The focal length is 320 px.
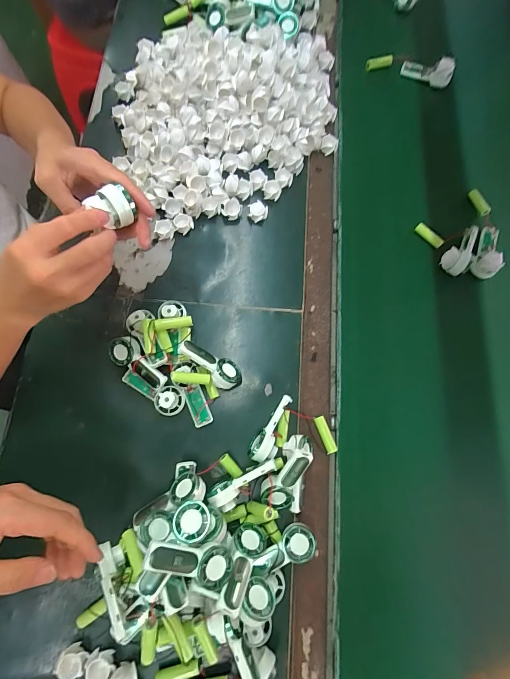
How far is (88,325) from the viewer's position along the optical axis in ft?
1.605

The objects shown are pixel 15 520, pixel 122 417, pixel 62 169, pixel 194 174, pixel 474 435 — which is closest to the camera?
pixel 15 520

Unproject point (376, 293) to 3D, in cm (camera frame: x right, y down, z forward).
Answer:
(22.4, -8.5, 59.4)

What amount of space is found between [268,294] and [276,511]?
30.6 cm

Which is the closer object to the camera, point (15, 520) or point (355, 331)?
point (15, 520)

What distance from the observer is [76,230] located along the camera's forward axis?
0.283 m

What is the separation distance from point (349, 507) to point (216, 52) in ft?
2.746

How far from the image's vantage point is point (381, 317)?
59.9 cm

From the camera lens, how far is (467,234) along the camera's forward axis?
1.756 ft

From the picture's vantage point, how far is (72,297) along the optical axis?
31.2 cm

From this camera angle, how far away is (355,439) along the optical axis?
632 millimetres

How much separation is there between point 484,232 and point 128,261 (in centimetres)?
60.2

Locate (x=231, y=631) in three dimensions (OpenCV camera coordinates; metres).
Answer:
(-0.024, 0.306, 0.338)

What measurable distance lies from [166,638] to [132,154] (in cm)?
66.2

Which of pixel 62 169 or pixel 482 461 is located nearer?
pixel 62 169

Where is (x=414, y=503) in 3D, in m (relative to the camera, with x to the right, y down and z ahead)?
(0.288, 0.297, 0.584)

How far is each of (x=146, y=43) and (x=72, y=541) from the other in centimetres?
80.9

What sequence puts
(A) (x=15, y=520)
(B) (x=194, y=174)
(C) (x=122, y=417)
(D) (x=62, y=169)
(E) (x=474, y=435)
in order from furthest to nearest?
(E) (x=474, y=435) > (B) (x=194, y=174) > (C) (x=122, y=417) > (D) (x=62, y=169) > (A) (x=15, y=520)

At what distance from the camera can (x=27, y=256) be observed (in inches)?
10.64

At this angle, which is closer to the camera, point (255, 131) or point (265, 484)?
point (265, 484)

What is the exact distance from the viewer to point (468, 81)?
0.734 meters

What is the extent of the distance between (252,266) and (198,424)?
0.255 meters

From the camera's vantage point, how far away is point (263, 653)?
1.218ft
